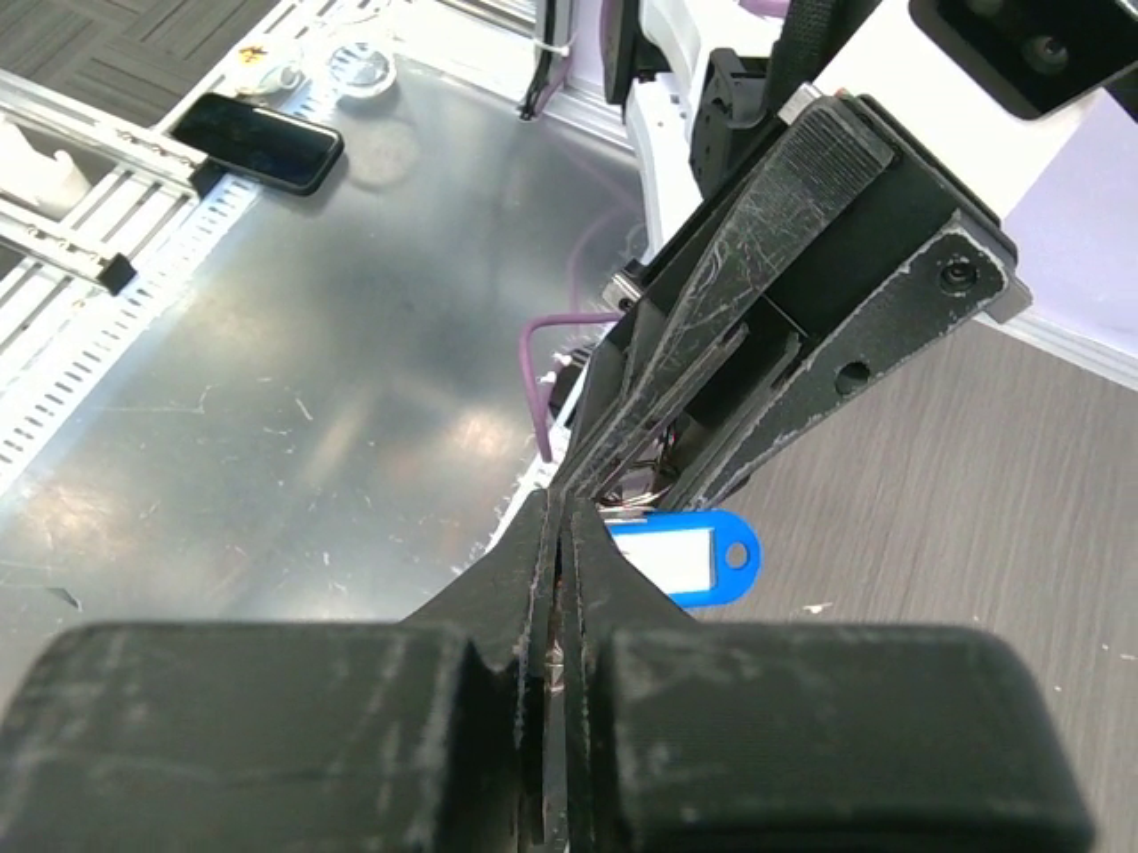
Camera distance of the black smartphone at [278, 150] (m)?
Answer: 0.626
